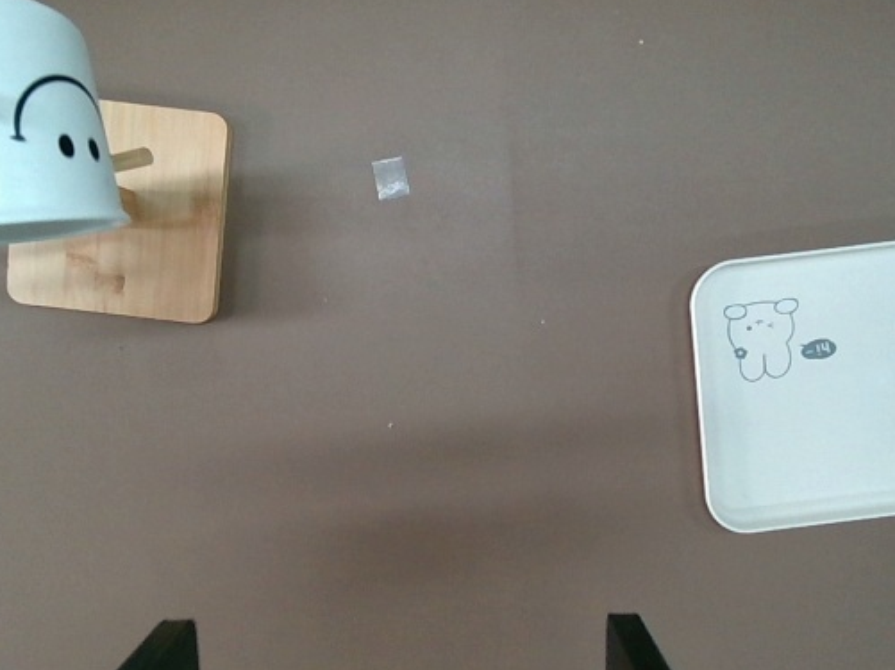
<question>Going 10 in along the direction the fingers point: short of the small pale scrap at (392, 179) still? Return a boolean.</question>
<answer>true</answer>
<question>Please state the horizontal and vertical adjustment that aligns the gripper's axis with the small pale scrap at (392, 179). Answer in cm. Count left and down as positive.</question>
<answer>+3.5, -17.6</answer>
